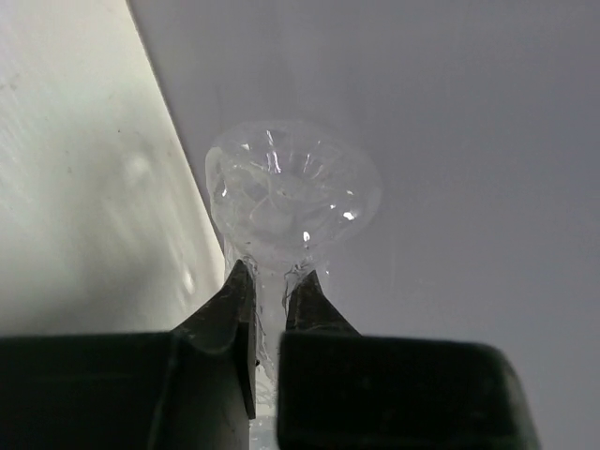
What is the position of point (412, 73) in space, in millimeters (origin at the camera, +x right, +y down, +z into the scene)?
(41, -53, 125)

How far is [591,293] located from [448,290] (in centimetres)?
6.6

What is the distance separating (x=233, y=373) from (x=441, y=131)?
0.397ft

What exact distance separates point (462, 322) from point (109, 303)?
0.605 ft

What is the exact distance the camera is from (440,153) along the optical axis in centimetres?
14.6

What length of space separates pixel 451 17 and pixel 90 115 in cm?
12.0

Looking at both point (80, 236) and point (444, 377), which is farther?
point (80, 236)

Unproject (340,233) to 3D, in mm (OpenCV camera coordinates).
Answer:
(21, 2, 165)

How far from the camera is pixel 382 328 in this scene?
22.0 centimetres

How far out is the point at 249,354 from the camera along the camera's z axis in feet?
0.265

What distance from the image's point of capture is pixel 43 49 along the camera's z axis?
0.101m

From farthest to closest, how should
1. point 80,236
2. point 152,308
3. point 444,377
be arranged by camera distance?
point 152,308 → point 80,236 → point 444,377

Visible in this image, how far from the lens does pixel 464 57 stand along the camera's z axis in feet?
0.406

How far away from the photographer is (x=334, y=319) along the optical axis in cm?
8.8

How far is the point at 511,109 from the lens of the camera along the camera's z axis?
131mm

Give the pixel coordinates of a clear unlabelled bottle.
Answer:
[292, 192]

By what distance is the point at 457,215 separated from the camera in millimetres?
165

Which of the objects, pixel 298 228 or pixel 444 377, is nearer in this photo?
pixel 444 377
